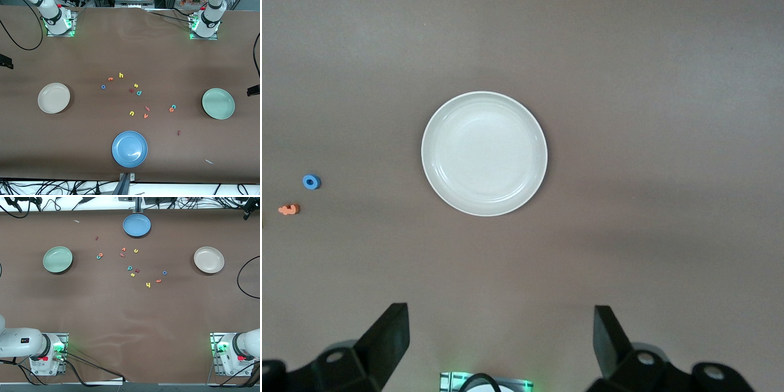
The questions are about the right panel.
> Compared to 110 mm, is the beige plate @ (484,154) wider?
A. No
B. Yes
B
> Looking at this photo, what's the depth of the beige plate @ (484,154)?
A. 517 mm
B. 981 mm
A
